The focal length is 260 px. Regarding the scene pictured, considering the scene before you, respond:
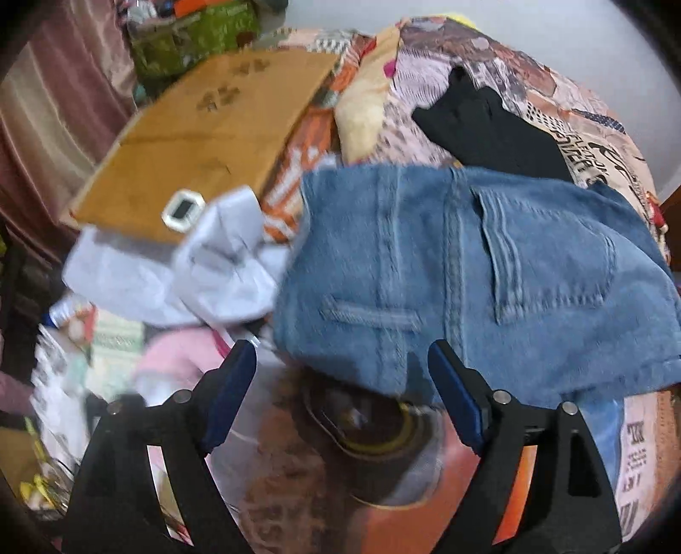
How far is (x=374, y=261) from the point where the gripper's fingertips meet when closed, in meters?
0.060

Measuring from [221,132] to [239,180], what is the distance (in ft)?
0.352

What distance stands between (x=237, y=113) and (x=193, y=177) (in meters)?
0.133

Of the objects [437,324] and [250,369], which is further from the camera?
[437,324]

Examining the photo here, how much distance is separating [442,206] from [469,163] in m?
0.156

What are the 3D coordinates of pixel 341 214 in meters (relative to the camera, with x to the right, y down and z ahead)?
(0.000, -0.041, 0.175)

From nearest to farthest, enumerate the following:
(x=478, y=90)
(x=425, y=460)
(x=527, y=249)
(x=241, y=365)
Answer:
(x=241, y=365), (x=425, y=460), (x=527, y=249), (x=478, y=90)

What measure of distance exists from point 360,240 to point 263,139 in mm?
221

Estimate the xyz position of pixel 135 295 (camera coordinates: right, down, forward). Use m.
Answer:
(-0.299, 0.030, 0.292)

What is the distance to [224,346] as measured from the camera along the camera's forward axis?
23.0 centimetres

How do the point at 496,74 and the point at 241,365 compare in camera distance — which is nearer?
the point at 241,365

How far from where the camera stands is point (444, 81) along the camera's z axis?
325mm

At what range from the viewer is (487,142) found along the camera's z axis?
292mm

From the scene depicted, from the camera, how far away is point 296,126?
0.313 meters

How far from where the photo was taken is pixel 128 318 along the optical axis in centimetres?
28.1

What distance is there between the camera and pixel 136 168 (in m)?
0.268

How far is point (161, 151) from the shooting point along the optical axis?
0.280m

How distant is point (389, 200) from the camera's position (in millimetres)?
180

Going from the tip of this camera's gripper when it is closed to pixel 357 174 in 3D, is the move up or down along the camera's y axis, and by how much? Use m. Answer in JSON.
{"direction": "up", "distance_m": 0.109}

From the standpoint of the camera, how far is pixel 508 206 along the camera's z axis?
0.179m

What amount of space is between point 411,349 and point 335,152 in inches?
10.97

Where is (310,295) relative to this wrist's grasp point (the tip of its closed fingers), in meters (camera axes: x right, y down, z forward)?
(-0.019, -0.022, 0.028)

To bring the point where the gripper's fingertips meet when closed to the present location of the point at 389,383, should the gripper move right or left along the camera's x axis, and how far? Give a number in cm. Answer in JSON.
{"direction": "right", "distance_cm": 2.7}

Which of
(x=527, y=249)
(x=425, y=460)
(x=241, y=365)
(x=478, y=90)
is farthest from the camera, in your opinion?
(x=478, y=90)

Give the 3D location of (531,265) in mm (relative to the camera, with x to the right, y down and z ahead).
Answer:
(135, -6, 150)

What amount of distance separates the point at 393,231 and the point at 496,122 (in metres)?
0.345

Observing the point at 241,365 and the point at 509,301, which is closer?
the point at 241,365
